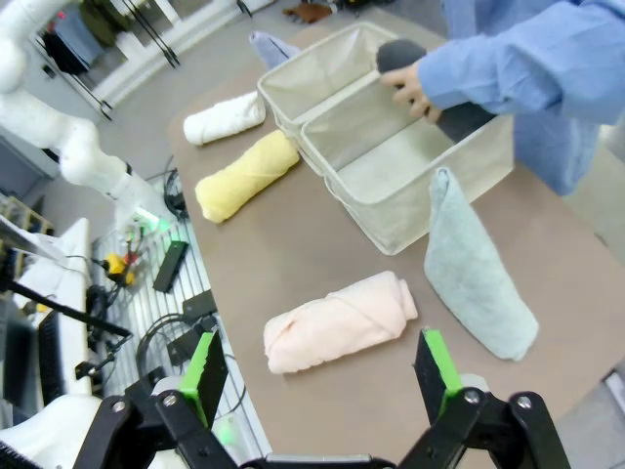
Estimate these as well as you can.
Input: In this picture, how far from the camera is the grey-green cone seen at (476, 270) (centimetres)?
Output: The grey-green cone seen at (476, 270) is at a depth of 37.3 centimetres.
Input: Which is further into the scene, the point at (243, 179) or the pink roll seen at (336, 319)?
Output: Checking the point at (243, 179) against the pink roll seen at (336, 319), the farther from the camera turns out to be the point at (243, 179).
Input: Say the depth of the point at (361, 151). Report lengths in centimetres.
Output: The estimated depth of the point at (361, 151) from the camera is 65.7 centimetres.
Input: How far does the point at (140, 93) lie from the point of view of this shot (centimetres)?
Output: From where the picture was taken, the point at (140, 93) is about 365.4 centimetres away.
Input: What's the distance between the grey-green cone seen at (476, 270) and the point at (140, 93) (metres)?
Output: distance from the grey-green cone seen at (476, 270) to the point at (140, 93) is roughly 4.386 metres
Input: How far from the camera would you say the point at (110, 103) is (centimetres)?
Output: From the lens, the point at (110, 103) is about 371.9 centimetres away.
